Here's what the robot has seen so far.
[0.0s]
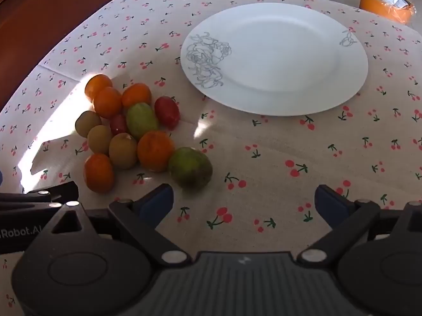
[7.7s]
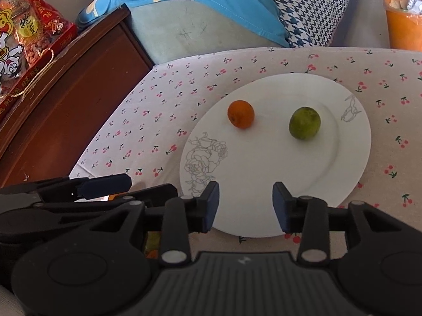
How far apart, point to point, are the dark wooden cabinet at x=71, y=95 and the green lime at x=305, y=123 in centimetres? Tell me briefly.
Approximately 43 cm.
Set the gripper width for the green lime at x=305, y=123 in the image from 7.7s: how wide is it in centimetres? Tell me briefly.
Somewhere near 3 cm.
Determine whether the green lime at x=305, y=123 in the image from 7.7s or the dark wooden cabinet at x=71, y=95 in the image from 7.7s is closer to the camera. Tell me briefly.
The green lime, it seems.
